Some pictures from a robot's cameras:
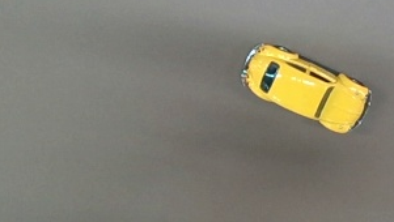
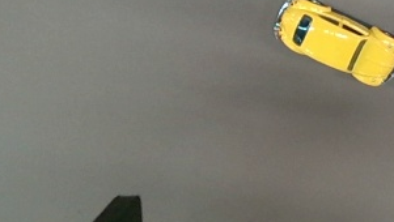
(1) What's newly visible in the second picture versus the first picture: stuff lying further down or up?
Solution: down
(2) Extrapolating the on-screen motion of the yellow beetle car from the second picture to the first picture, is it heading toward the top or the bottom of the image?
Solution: the bottom
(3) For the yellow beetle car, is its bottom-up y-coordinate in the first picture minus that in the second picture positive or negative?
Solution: negative
